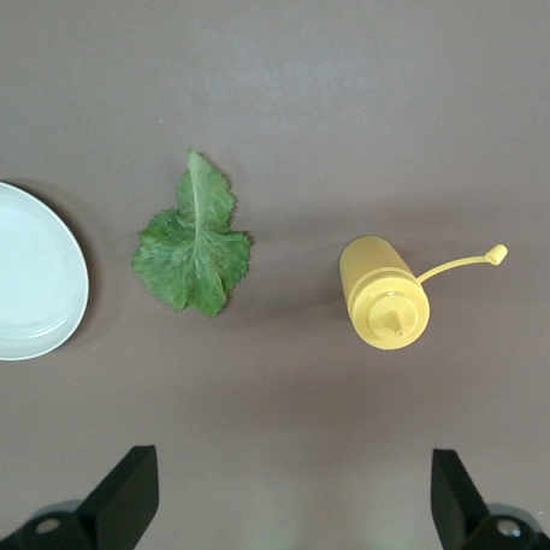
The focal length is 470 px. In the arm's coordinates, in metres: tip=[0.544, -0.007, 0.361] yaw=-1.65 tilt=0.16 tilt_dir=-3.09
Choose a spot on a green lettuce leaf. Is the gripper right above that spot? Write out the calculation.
Green lettuce leaf: at (189, 259)
Spot straight below the gripper: (309, 254)
Gap right in the image ~ -0.127 m
Gap up in the image ~ 0.000 m
Image right, in the arm's axes = (cos(yaw), sin(yaw)) = (cos(-1.65), sin(-1.65)) = (-0.079, -0.997)
Image up, in the arm's axes = (-sin(yaw), cos(yaw)) = (0.997, -0.079)
Move = gap right * image right + gap up * image up = -0.127 * (-0.079, -0.997) + 0.000 * (0.997, -0.079) = (0.010, 0.127) m
Target = tip + move = (0.544, -0.007) + (0.010, 0.127) = (0.554, 0.120) m
Length of the move = sqrt(0.010**2 + 0.127**2) = 0.127 m
Lined up (within 0.02 m)? 0.127 >= 0.02, so no
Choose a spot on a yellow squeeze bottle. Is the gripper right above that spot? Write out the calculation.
Yellow squeeze bottle: at (388, 301)
Spot straight below the gripper: (309, 254)
Gap right in the image ~ 0.062 m
Gap up in the image ~ -0.004 m
Image right, in the arm's axes = (cos(yaw), sin(yaw)) = (cos(-1.65), sin(-1.65)) = (-0.079, -0.997)
Image up, in the arm's axes = (-sin(yaw), cos(yaw)) = (0.997, -0.079)
Move = gap right * image right + gap up * image up = 0.062 * (-0.079, -0.997) + (-0.004) * (0.997, -0.079) = (-0.009, -0.061) m
Target = tip + move = (0.544, -0.007) + (-0.009, -0.061) = (0.535, -0.068) m
Length of the move = sqrt((-0.009)**2 + (-0.061)**2) = 0.062 m
Lined up (within 0.02 m)? 0.062 >= 0.02, so no
